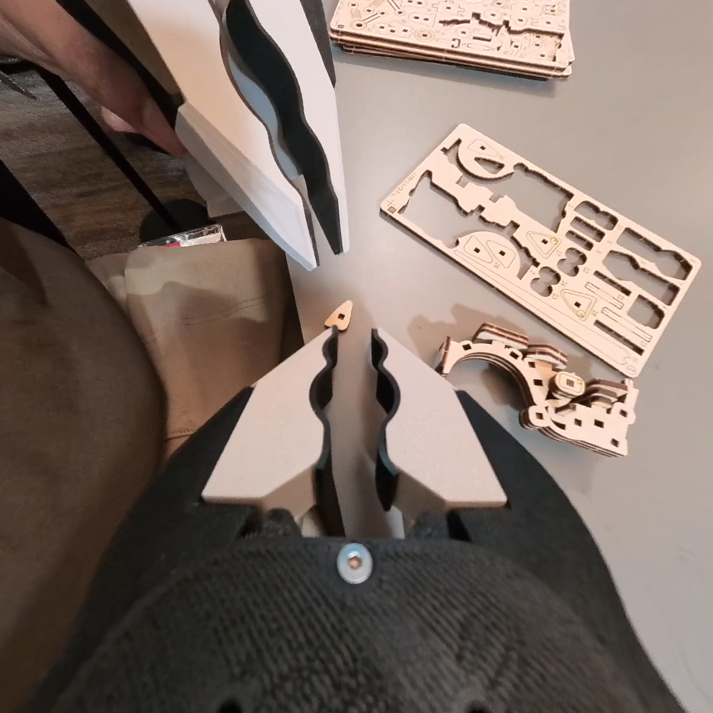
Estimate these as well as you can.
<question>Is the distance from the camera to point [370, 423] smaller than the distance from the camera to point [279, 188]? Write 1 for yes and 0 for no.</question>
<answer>0</answer>
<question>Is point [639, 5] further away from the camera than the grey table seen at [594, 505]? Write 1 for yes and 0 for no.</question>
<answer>1</answer>
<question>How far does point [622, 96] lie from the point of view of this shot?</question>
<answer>It's roughly 21.4 cm from the lens.</answer>
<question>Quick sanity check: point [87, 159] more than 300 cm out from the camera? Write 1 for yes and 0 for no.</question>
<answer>0</answer>
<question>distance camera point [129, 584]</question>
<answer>Looks like 5.1 cm.</answer>
